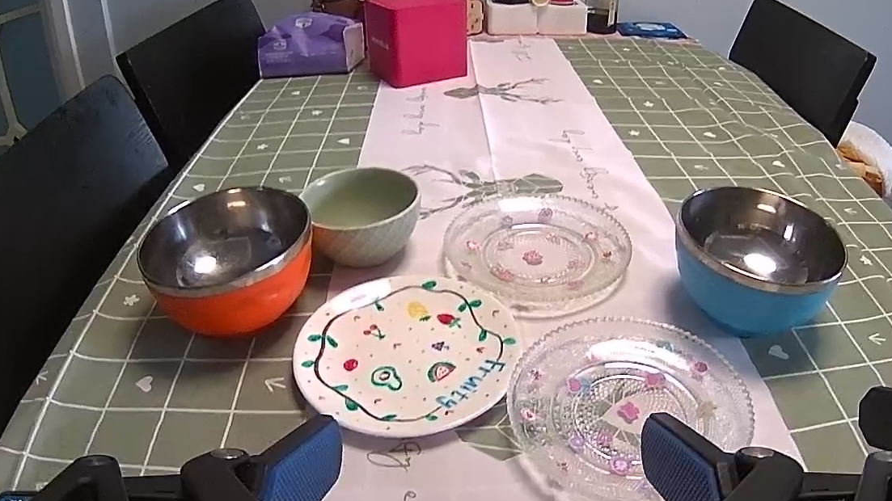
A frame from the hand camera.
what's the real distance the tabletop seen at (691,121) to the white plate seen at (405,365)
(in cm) 53.7
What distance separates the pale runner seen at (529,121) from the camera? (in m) 0.721
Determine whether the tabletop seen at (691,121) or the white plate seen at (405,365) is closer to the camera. white plate
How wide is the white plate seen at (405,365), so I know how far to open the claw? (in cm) 14.8
